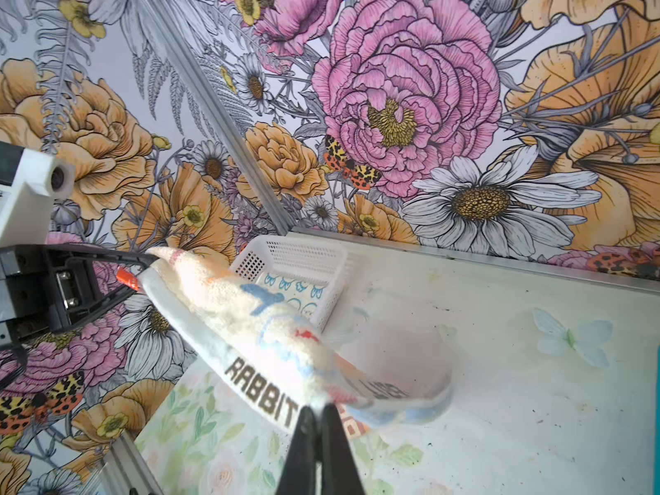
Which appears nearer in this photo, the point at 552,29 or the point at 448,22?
the point at 552,29

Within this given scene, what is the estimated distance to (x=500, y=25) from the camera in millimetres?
380

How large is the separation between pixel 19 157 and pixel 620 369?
0.745m

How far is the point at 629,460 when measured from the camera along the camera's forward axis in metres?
0.359

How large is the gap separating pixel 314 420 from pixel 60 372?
0.792 m

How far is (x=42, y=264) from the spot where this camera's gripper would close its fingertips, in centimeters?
25.0

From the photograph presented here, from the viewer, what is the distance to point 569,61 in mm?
371

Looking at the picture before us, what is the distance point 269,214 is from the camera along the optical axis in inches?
38.49

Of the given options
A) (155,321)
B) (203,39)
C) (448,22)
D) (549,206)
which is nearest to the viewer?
(448,22)

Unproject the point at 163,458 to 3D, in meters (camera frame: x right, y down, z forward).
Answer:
(-0.381, 0.449, 0.594)

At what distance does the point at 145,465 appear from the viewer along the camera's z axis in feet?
1.966

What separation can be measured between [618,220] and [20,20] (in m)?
1.054

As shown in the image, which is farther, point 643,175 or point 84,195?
point 84,195

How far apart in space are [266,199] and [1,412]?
76.6 cm

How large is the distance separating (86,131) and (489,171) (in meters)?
0.799

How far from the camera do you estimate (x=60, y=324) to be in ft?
0.686

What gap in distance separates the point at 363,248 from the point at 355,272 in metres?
0.080

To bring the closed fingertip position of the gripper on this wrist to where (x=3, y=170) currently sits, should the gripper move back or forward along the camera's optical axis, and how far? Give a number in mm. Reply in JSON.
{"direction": "forward", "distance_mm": 113}

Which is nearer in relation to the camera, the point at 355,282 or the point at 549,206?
the point at 549,206

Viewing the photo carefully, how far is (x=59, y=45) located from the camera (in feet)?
1.725

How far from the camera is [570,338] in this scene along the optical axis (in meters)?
0.472

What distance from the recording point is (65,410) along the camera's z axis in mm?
585

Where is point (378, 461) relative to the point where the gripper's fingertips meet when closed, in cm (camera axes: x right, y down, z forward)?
(8.6, 27.9, 35.9)

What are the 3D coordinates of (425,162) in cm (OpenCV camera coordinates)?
(19.0, -15.6, 57.0)

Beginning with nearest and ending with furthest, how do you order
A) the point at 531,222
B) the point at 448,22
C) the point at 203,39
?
1. the point at 448,22
2. the point at 531,222
3. the point at 203,39

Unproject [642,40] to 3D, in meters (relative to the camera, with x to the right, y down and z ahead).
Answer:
(0.340, -0.211, 0.331)

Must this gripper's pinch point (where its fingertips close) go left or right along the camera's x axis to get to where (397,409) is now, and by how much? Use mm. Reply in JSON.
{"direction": "right", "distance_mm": 31}
